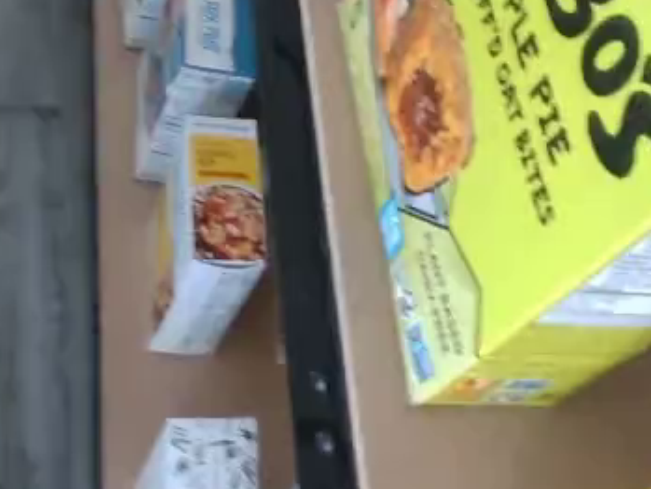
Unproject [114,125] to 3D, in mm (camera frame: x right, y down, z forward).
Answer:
(-211, -119, 1125)

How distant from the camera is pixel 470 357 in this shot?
31.2 centimetres

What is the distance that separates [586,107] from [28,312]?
0.904 m

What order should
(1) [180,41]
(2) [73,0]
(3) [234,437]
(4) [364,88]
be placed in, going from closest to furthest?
1. (4) [364,88]
2. (3) [234,437]
3. (1) [180,41]
4. (2) [73,0]

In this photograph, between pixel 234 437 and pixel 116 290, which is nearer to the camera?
pixel 234 437

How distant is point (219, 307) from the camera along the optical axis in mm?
945

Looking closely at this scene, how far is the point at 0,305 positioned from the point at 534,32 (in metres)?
0.892

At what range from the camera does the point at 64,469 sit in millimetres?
1032

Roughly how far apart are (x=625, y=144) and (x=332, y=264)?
0.466 ft

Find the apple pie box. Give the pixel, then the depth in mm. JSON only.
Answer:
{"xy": [597, 71], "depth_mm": 256}

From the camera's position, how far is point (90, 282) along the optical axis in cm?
112.0

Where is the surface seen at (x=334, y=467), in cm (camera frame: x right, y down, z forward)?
(0.3, 7.2, 36.5)

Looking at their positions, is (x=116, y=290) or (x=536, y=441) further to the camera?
(x=116, y=290)

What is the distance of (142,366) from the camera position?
101.7 centimetres

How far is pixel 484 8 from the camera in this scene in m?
0.302

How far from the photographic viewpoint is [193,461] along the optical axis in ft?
2.652

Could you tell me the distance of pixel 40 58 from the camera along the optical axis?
48.19 inches
